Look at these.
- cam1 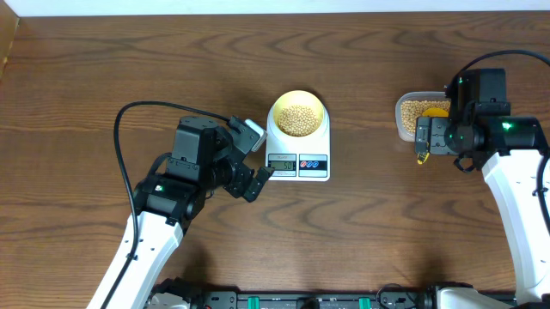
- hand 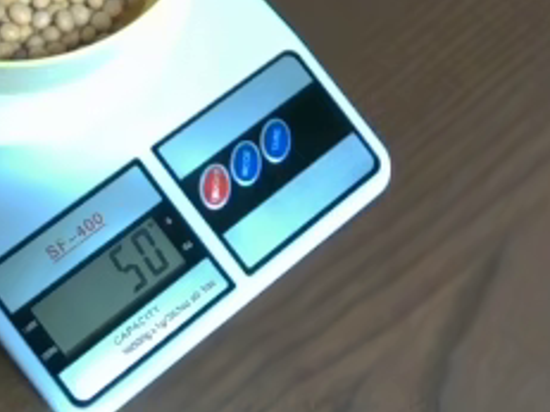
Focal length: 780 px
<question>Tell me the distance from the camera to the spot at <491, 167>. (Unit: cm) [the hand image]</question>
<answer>33 centimetres</answer>
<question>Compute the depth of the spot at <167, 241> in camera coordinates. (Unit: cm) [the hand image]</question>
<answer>26 centimetres</answer>
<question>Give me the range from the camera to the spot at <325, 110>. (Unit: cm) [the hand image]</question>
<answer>29 centimetres</answer>
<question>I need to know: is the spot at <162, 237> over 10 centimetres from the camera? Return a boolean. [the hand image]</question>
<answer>true</answer>
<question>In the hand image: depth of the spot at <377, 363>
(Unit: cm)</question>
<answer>29 centimetres</answer>
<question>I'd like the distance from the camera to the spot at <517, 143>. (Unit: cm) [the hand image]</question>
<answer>33 centimetres</answer>
